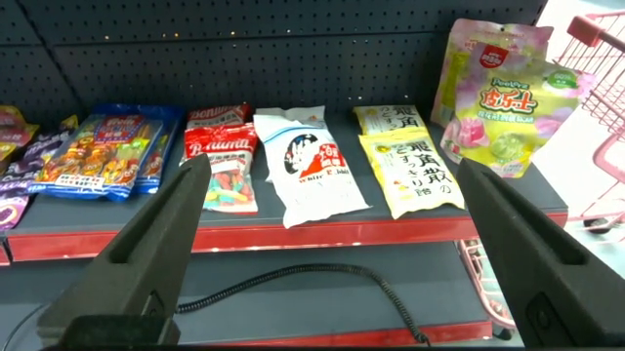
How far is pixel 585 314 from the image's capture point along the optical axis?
6.9cm

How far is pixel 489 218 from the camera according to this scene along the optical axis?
0.11 m

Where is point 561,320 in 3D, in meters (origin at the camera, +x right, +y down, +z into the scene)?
(0.059, 0.033, 0.076)

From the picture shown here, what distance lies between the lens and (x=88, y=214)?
0.47 metres

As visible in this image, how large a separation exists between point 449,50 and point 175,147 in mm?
502

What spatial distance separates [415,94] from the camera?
0.63m

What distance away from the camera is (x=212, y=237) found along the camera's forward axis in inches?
17.78

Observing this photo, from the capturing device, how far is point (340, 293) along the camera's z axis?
766mm

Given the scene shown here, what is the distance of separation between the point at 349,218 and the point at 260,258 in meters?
0.43

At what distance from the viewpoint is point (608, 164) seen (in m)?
0.79

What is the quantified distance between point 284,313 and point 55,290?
57.1 cm

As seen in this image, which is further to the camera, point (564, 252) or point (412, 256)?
point (412, 256)

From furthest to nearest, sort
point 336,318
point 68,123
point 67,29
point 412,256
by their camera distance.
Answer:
point 412,256 > point 336,318 > point 68,123 > point 67,29

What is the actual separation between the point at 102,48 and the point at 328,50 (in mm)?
382

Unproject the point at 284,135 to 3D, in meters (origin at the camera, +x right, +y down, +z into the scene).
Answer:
(-0.042, -0.072, 0.496)

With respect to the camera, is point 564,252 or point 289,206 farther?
point 289,206

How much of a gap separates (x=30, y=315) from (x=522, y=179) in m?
1.08

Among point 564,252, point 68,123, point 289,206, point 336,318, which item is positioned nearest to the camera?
point 564,252

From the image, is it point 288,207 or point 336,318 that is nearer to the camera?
point 288,207

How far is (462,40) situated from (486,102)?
122mm

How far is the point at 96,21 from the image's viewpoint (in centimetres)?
50.8

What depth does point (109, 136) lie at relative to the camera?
21.14 inches

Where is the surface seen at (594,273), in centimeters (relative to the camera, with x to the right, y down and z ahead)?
(6.8, 2.2, 7.7)
